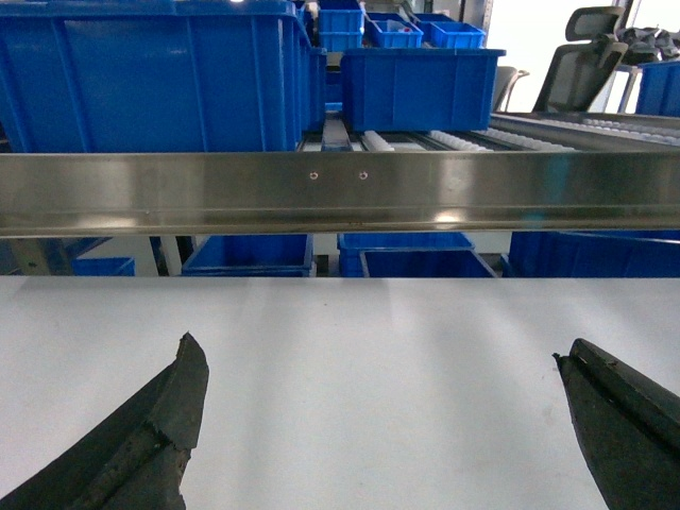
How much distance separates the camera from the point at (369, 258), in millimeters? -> 1261
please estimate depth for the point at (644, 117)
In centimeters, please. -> 120
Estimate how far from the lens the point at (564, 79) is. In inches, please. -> 77
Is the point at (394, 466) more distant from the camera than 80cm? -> No.
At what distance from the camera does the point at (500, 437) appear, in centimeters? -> 38
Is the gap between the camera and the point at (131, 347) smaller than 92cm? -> Yes.
